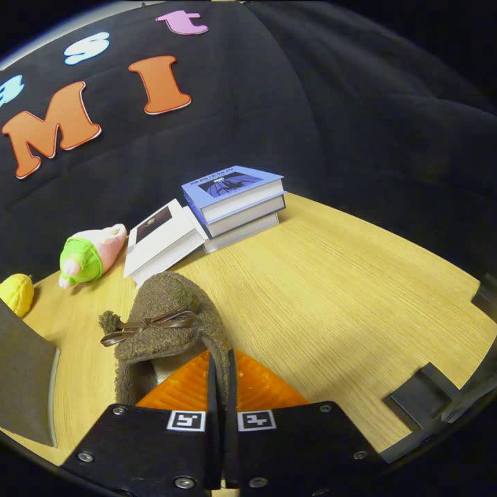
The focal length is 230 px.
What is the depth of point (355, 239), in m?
0.319
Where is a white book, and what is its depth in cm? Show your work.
Position in the image: (267, 221)
Opposite edges: (203, 248), (278, 217)
Span in pixels = √((278 − 203)² + (248 − 217)²) = 81 px
Physical span ≈ 16.1 cm
Depth = focal length × physical span ÷ span in pixels = 230 × 16.1 ÷ 81 = 45.7 cm
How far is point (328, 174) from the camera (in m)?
0.805
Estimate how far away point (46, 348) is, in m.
0.259
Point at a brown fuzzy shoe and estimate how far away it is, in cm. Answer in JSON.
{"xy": [172, 328], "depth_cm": 14.5}
